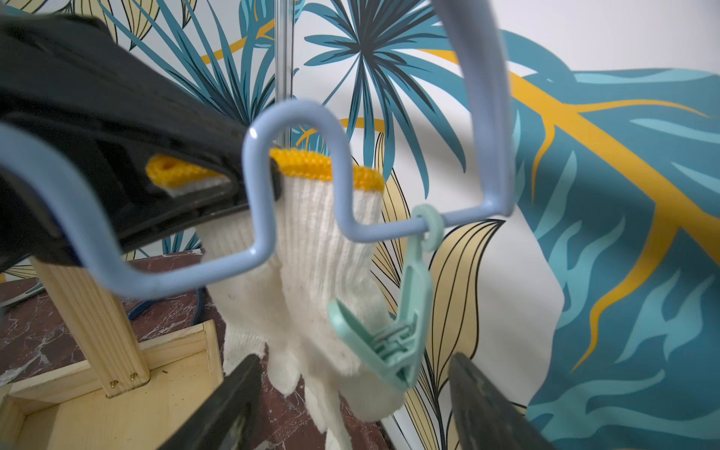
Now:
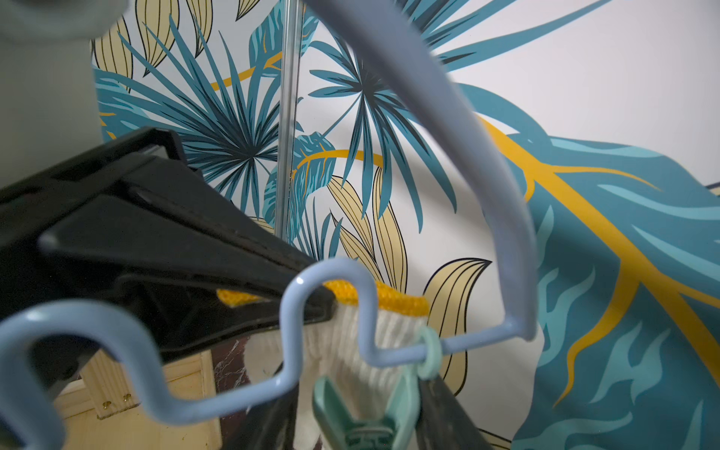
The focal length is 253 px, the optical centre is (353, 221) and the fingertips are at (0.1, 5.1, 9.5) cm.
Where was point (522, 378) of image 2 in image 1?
[539, 341]
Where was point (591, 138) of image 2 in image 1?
[625, 66]
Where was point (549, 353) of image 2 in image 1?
[570, 313]
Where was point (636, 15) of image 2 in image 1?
out of view
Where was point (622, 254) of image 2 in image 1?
[658, 197]
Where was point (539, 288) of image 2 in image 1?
[558, 243]
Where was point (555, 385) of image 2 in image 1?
[576, 346]
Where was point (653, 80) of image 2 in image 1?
out of view
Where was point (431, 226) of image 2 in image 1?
[438, 189]
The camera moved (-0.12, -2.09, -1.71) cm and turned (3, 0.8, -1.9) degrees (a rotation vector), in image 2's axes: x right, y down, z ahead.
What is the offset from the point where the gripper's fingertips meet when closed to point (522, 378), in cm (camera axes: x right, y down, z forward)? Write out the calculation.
Match in image 1: (539, 341)
Lens distortion: small, but non-square pixels can throw off triangulation
Depth: about 23.5 cm
Right of the camera: about 15.6 cm
Down from the camera: about 13.6 cm
Offset = (right, down, depth) - fingertips = (15.6, 13.6, 23.5) - (0.1, 5.1, 9.5) = (15.5, 8.5, 14.0) cm
Between the fingers? no
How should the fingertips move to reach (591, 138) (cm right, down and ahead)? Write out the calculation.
Match in image 1: (625, 66)
Lens distortion: small, but non-square pixels can throw off triangulation
Depth: about 18.5 cm
Right of the camera: about 17.4 cm
Down from the camera: about -5.7 cm
Offset = (right, down, depth) - fingertips = (17.4, -5.7, 18.5) - (0.1, 5.1, 9.5) = (17.3, -10.8, 9.0) cm
Between the fingers? no
